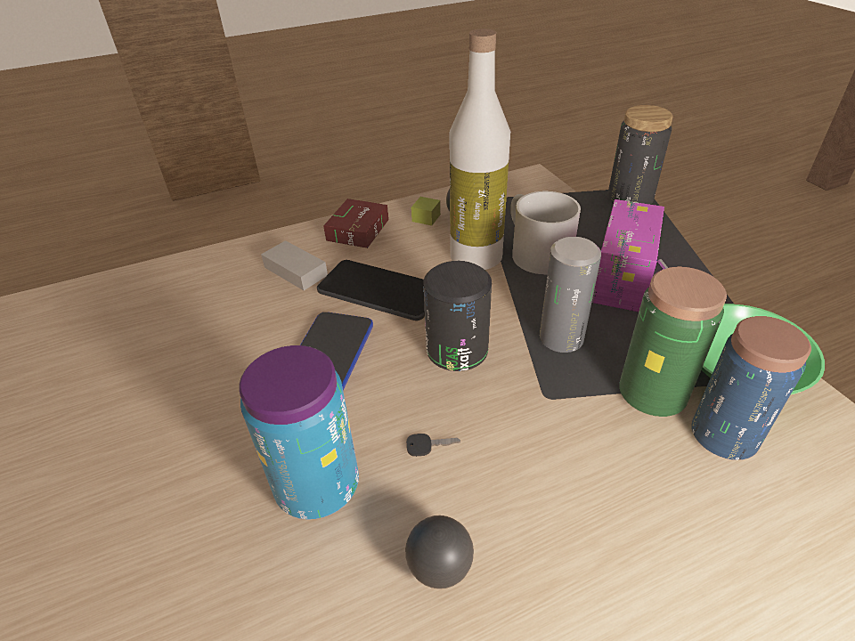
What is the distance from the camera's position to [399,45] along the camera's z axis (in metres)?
4.137

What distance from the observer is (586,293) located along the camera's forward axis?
628 millimetres

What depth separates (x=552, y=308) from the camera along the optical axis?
2.135 ft

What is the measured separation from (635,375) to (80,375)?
2.073 ft

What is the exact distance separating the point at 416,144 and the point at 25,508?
2.607 metres

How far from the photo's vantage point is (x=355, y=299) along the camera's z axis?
765mm

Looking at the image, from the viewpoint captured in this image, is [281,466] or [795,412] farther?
[795,412]

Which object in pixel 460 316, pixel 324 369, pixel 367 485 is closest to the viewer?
pixel 324 369

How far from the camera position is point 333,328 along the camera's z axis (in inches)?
28.49

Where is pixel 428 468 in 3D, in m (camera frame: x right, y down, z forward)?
(0.001, 0.147, 0.575)

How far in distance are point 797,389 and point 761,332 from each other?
14.9 cm

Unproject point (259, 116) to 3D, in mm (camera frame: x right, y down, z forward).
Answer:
(-942, -1147, 3252)

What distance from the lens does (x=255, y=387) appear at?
0.457 metres

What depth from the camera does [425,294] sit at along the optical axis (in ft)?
2.049

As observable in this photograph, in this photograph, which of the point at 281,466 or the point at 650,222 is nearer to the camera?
the point at 281,466

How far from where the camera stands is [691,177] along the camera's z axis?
2570mm

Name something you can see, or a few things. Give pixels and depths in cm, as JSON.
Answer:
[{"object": "can", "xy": [457, 314], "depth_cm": 61.0}, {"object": "mug", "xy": [541, 233], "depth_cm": 76.3}]

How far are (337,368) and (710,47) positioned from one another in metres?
4.236
